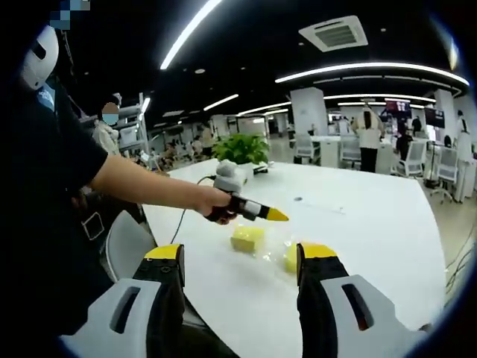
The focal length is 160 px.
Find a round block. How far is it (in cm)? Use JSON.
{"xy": [292, 257], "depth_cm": 32.4}
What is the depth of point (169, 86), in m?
3.460
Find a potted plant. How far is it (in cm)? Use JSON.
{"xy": [241, 148], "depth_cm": 94.0}
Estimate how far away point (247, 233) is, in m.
0.449
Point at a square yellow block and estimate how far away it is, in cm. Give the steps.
Location: (246, 238)
Endpoints: (230, 238), (264, 241)
Apparent span = sqrt((264 - 230)^2 + (241 - 238)^2) = 34 px
True span ≈ 9.9 cm
Distance from the camera = focal length * true span / apparent span = 160 * 9.9 / 34 = 46.6 cm
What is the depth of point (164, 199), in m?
0.309
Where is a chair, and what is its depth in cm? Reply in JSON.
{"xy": [122, 246], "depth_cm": 31.5}
